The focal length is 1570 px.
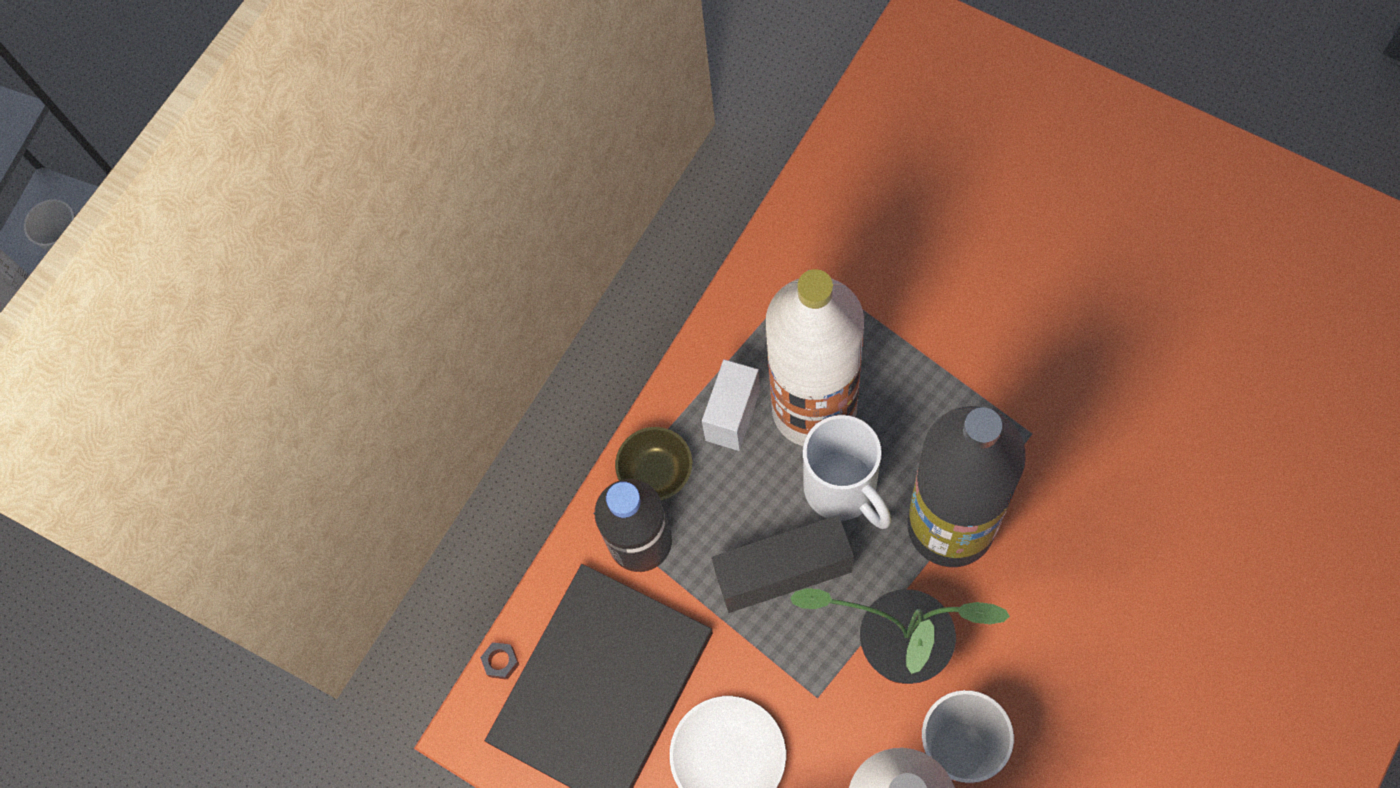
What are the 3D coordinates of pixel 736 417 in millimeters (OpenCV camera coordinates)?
(36, 23, 1557)

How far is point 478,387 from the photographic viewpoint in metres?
2.08

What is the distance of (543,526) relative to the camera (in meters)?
2.23

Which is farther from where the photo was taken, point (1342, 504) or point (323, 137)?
point (1342, 504)

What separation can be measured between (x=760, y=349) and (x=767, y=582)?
0.896 ft

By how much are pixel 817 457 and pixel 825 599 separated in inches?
10.41

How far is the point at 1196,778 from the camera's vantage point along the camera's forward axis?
1476 millimetres

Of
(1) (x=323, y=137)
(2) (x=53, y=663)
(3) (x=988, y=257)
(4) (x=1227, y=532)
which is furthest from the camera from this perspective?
(2) (x=53, y=663)

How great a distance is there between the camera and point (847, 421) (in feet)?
4.94

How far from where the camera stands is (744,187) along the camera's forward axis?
2.40 meters

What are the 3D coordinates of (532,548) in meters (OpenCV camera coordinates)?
(-0.238, 0.219, 2.225)

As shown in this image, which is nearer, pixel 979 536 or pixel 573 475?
pixel 979 536

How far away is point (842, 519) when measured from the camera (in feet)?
5.17

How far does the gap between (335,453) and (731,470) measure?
480mm

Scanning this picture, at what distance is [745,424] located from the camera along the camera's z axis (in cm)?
159.8

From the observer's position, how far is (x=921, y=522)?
4.840 feet

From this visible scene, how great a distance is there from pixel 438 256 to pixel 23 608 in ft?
3.09
